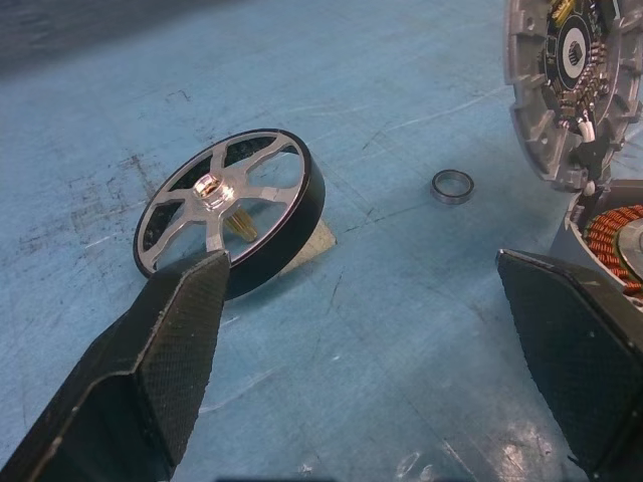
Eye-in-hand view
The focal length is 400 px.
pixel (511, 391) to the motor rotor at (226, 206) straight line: 12.2 cm
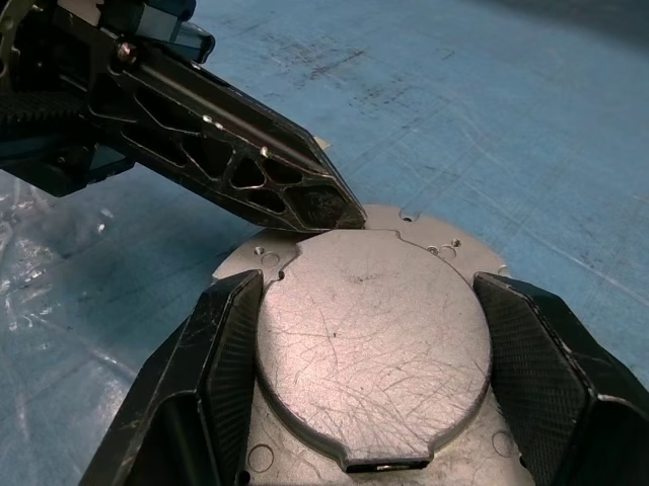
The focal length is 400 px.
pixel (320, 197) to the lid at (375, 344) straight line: 4.2 cm
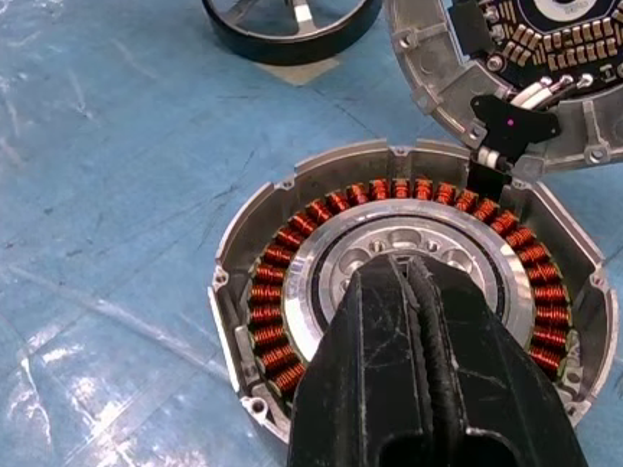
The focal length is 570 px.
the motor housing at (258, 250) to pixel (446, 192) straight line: 5.5 cm
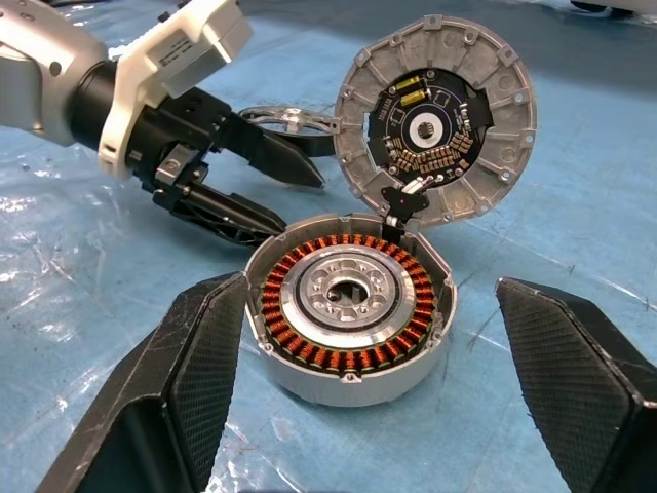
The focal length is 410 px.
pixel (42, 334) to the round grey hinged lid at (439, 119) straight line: 22.8 cm
